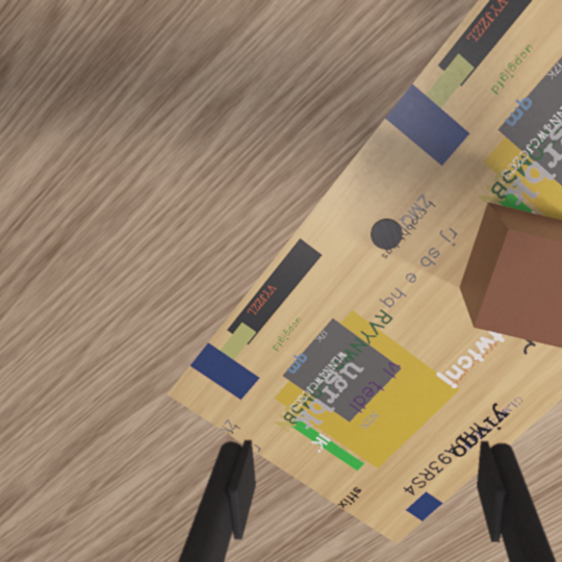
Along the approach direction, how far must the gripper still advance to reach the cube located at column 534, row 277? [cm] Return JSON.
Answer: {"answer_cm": 19.0}
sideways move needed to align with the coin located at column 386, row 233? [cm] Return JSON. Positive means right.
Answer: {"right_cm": 1.5}
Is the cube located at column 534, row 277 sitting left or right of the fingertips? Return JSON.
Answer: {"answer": "right"}
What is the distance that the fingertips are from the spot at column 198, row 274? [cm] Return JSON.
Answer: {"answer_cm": 28.3}
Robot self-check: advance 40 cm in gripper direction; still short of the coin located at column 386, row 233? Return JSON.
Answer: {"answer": false}
